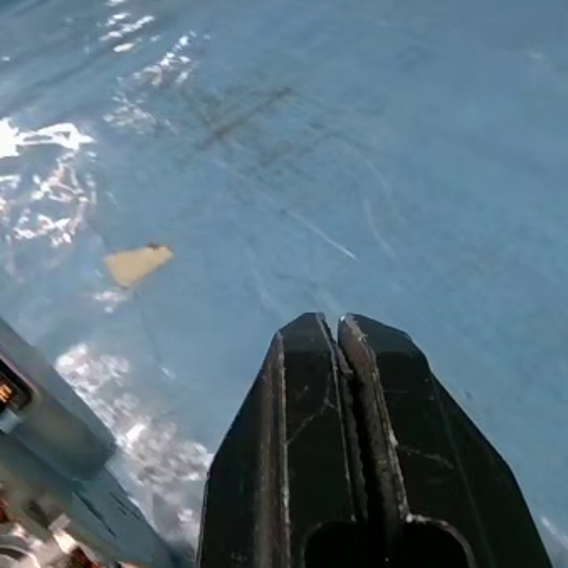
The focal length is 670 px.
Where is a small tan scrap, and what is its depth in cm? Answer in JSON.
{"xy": [138, 264], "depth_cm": 26.9}
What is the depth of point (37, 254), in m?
0.30
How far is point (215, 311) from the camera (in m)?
0.23
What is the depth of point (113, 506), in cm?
13.4
